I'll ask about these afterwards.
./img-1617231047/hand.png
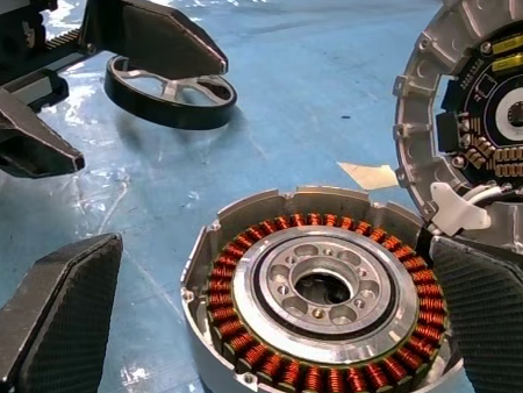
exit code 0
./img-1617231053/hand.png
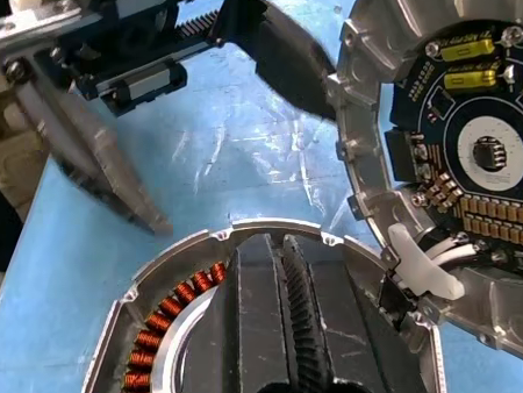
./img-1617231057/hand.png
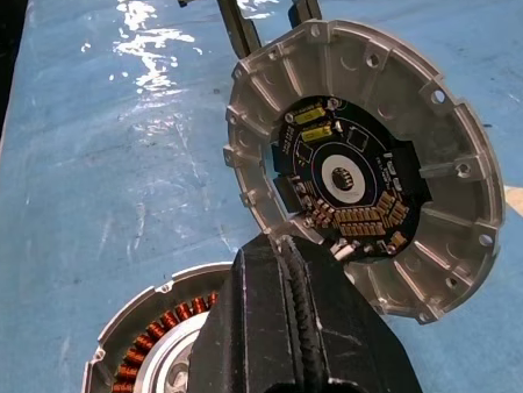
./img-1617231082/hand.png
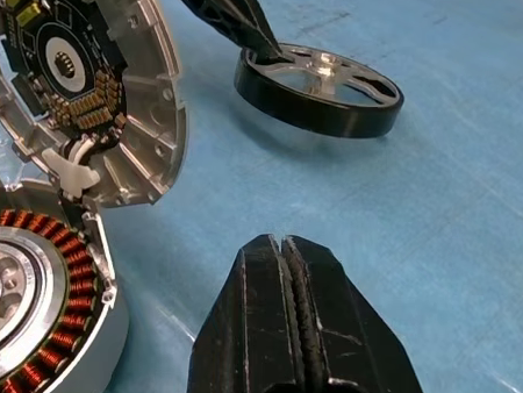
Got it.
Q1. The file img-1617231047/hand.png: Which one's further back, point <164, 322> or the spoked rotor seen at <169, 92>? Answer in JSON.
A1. {"result": "spoked rotor seen at <169, 92>"}

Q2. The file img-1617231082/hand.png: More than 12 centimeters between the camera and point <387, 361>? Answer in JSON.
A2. {"result": false}

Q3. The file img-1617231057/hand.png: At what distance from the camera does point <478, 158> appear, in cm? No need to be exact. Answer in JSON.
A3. {"result_cm": 10}

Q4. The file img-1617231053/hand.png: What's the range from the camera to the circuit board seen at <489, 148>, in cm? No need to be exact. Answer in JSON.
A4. {"result_cm": 10}

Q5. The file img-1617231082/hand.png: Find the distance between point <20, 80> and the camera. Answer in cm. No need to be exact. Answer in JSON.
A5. {"result_cm": 14}

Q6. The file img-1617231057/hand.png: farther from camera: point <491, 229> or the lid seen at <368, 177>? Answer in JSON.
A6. {"result": "lid seen at <368, 177>"}

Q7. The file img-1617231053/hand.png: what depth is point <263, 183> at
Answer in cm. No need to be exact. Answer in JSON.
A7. {"result_cm": 21}

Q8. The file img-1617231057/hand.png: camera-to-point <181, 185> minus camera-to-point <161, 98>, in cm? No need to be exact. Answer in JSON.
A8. {"result_cm": -8}

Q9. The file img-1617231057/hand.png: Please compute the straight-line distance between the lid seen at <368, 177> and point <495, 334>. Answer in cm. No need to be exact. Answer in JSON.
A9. {"result_cm": 10}

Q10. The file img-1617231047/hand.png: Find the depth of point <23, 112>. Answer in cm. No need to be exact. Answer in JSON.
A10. {"result_cm": 13}

